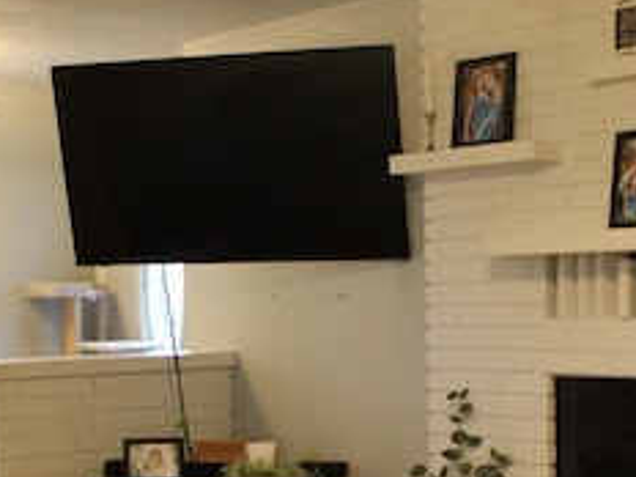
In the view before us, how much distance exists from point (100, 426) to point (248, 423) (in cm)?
65

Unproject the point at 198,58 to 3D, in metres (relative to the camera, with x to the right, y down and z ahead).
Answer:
(-0.41, -0.61, 4.90)

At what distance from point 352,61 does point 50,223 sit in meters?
2.76

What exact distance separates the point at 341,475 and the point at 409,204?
1.00 meters

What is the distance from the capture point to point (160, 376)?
5508 millimetres

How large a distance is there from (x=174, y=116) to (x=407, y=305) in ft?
3.44

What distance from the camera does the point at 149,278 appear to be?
6870 millimetres

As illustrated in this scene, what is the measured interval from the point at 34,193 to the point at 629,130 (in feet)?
12.2

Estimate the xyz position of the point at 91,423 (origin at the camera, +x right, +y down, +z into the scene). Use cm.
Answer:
(-85, 70, 530)

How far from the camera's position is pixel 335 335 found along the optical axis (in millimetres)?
5271

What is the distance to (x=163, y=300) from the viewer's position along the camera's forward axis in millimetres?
6791

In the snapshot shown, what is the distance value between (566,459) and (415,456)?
0.80 m

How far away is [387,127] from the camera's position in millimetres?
4753

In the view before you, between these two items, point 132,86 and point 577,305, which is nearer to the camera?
point 577,305

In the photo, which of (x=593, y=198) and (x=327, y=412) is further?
(x=327, y=412)

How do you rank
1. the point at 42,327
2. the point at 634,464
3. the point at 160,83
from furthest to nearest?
the point at 42,327 > the point at 160,83 > the point at 634,464

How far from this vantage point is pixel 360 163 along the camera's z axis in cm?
482

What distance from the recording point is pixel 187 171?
500 cm

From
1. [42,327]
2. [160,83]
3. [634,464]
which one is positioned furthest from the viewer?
[42,327]

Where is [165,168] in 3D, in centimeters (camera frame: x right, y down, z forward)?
(-54, -24, 503)

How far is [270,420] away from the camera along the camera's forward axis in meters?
5.58

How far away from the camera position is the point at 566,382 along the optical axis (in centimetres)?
427

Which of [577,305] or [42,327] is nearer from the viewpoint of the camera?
[577,305]
